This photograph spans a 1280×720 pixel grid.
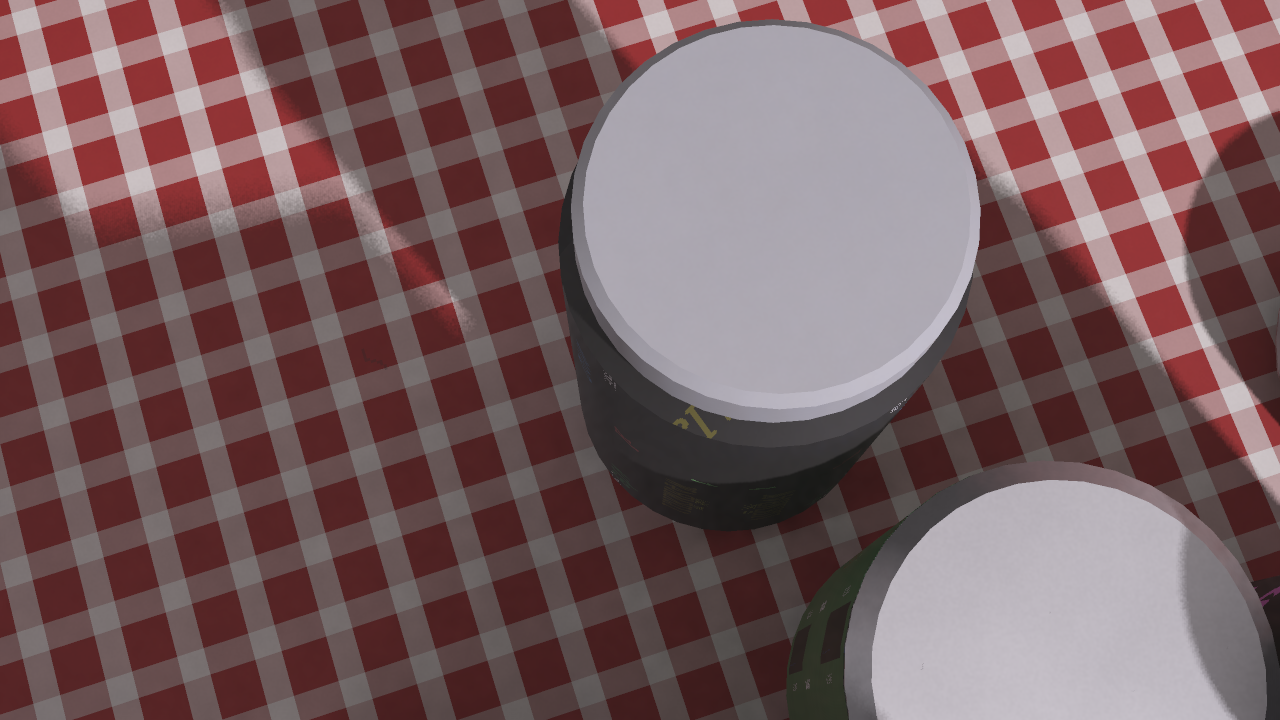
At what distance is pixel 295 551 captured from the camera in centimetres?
37.4

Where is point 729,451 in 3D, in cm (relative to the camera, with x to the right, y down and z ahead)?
(1.5, 1.6, 26.6)

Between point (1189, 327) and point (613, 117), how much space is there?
199mm

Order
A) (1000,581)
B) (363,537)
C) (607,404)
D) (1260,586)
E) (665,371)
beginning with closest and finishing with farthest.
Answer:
(665,371) < (1000,581) < (607,404) < (1260,586) < (363,537)

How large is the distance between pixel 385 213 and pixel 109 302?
7.2 centimetres

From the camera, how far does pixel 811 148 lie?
9.83 inches

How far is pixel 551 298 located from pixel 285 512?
0.083 metres

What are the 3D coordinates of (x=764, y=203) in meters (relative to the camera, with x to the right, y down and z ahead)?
(0.020, -0.025, 0.248)

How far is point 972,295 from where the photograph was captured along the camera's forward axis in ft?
1.277

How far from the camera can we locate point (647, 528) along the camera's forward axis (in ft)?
1.231

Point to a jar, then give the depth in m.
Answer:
(761,266), 0.245 m

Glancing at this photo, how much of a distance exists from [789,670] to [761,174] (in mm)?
149

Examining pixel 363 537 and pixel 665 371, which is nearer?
pixel 665 371

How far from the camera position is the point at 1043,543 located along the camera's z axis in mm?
265

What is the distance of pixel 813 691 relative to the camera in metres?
0.307

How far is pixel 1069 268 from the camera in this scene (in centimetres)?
39.1

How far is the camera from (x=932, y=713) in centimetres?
25.8

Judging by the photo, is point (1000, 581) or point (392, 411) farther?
point (392, 411)
